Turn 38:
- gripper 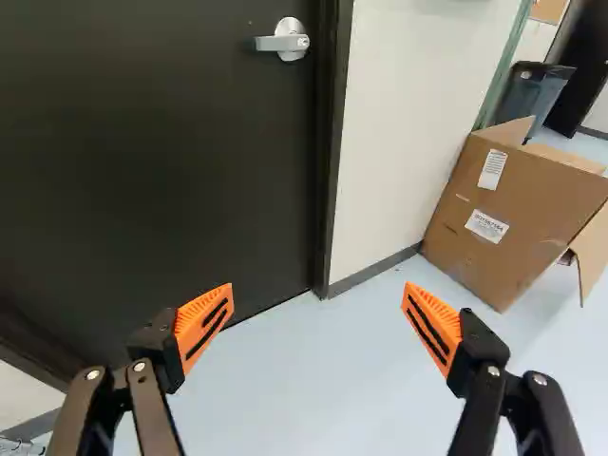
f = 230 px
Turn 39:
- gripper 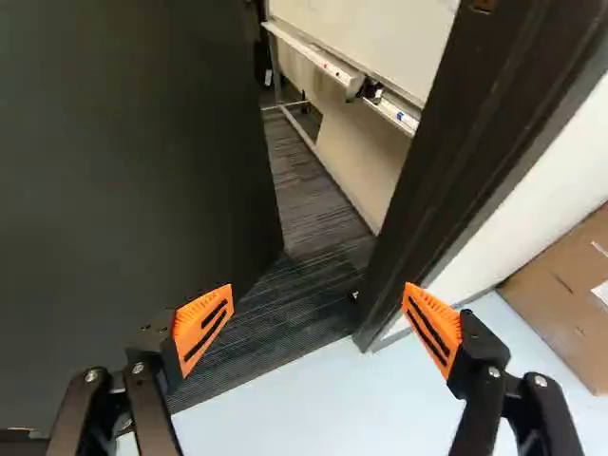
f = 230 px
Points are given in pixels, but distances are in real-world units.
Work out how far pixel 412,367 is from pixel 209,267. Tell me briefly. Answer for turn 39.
844 millimetres

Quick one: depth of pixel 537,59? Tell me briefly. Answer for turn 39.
Looks like 174 millimetres.

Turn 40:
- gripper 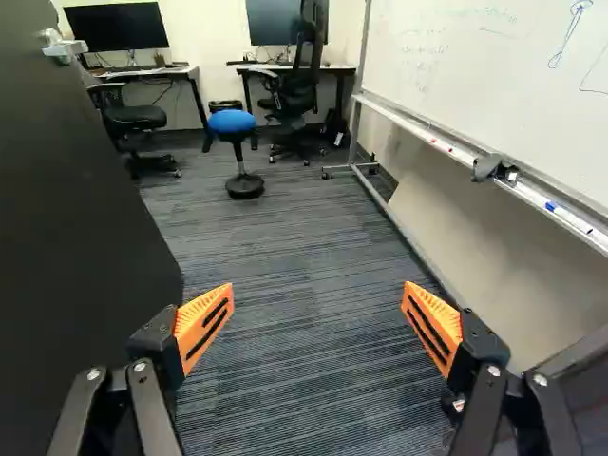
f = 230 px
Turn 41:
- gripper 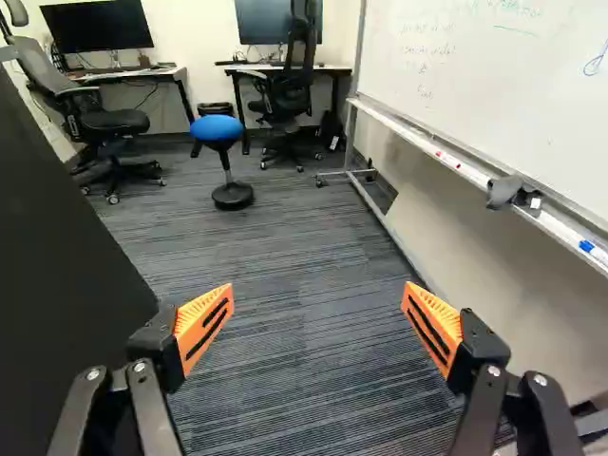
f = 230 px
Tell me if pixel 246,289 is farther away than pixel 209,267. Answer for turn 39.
yes

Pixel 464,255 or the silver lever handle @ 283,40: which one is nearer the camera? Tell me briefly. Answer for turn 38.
The closer one is the silver lever handle @ 283,40.

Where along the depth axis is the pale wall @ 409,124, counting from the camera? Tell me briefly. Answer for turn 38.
About 799 millimetres from the camera.

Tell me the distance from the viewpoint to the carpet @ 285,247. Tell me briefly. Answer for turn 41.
1427 millimetres or so.

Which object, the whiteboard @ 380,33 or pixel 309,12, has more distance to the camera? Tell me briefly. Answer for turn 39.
Pixel 309,12 is deeper.

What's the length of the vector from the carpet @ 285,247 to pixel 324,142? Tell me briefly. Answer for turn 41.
1915 millimetres

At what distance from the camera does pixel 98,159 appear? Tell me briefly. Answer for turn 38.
It's roughly 505 millimetres from the lens.

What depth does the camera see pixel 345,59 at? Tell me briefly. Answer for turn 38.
535 millimetres, roughly.

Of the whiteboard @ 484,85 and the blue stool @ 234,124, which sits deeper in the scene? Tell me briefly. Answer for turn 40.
The blue stool sits farther back.

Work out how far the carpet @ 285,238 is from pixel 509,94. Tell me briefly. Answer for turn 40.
About 1222 millimetres, straight-line.

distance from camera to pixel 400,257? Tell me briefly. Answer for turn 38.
That's 1300 millimetres.

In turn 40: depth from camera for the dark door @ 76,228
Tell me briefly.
Depth: 502 millimetres.

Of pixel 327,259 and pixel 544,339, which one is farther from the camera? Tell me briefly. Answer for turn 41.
Pixel 327,259.

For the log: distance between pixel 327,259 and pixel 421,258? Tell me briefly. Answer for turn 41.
The distance is about 531 millimetres.

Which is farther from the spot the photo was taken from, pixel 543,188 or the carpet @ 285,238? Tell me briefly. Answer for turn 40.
The carpet @ 285,238 is the more distant one.

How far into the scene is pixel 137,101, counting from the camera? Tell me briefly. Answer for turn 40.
I'd estimate 2616 millimetres.

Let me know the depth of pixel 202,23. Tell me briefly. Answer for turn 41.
Depth: 2186 millimetres.

